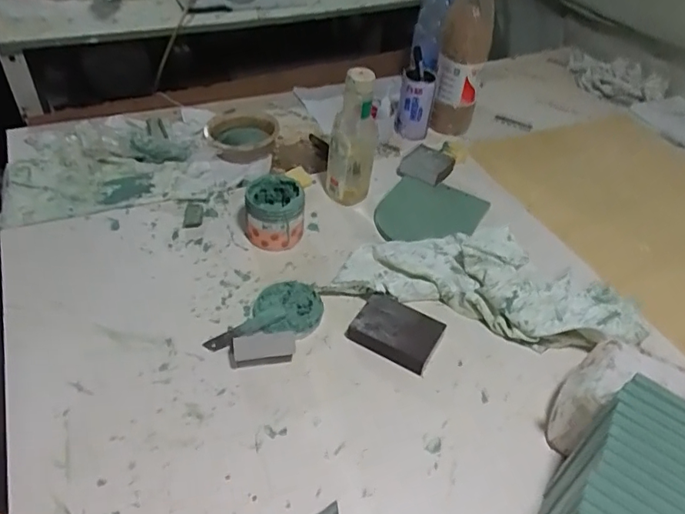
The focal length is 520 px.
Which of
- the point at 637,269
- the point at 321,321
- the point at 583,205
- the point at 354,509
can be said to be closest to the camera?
the point at 354,509

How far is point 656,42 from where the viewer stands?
1.283 meters

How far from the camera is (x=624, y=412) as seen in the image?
429 millimetres

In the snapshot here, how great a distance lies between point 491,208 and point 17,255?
680 mm

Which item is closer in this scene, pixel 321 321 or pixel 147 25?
pixel 321 321

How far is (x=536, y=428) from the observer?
22.48 inches

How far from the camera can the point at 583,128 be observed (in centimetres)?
96.2

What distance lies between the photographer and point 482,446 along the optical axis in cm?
54.6

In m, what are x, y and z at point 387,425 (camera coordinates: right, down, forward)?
(0.048, 0.179, 0.556)

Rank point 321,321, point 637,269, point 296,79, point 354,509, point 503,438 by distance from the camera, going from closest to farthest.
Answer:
point 354,509
point 503,438
point 321,321
point 637,269
point 296,79

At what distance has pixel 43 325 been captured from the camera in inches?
23.90

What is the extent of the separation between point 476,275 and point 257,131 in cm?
49.1

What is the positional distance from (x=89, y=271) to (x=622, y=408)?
0.614m

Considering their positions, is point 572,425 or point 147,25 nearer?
point 572,425

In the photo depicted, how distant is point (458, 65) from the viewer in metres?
0.939

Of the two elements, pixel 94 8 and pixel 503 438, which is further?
pixel 94 8

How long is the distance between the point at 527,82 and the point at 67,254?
1027mm

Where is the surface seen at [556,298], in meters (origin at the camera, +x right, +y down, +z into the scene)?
(0.265, 0.051, 0.646)

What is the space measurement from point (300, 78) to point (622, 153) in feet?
2.219

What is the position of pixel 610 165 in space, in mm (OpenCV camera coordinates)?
(469, -160, 914)

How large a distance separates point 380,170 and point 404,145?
0.398 feet

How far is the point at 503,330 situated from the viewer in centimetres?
65.2

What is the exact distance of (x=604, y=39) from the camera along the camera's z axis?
1370mm
